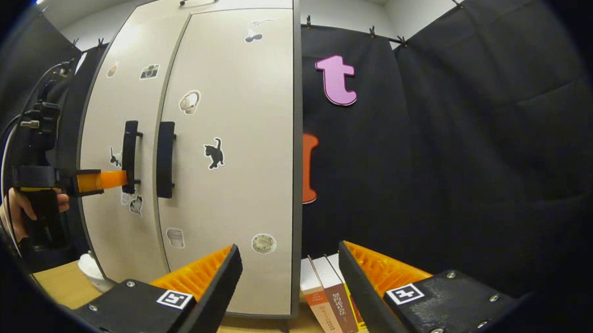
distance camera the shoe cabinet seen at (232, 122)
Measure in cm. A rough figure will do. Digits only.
35
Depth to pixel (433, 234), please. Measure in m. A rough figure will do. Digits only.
0.70
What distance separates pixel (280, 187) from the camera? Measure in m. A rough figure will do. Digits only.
0.36
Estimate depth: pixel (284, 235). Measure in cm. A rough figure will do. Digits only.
36
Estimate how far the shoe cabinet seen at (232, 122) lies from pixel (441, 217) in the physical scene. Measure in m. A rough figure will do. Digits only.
0.85
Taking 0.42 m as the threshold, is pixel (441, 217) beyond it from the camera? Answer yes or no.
yes
